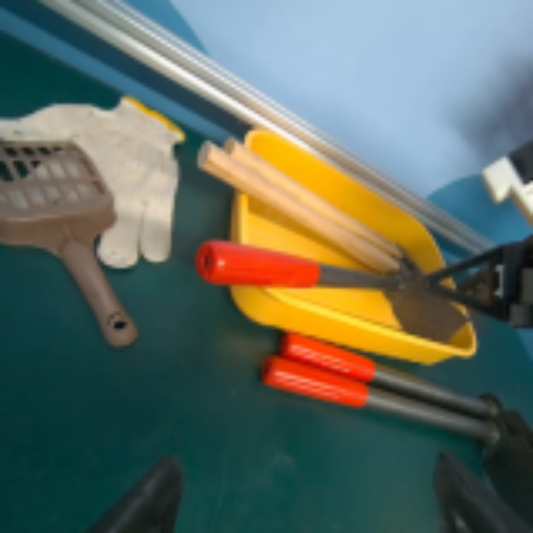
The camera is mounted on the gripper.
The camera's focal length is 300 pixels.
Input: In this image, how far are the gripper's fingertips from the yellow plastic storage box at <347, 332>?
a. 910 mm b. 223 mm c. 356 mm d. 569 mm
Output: b
